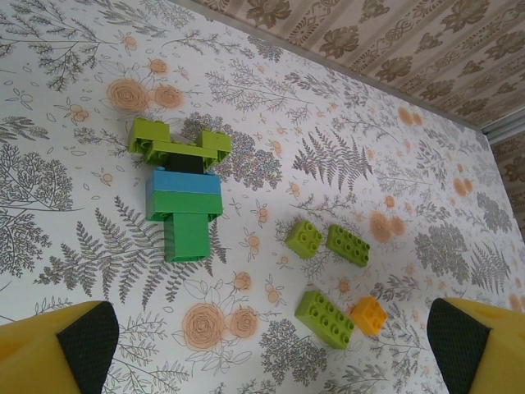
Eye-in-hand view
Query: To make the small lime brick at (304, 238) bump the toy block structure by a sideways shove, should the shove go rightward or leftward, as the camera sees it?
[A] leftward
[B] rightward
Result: [A] leftward
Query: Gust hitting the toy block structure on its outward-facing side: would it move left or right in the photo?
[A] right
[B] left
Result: [A] right
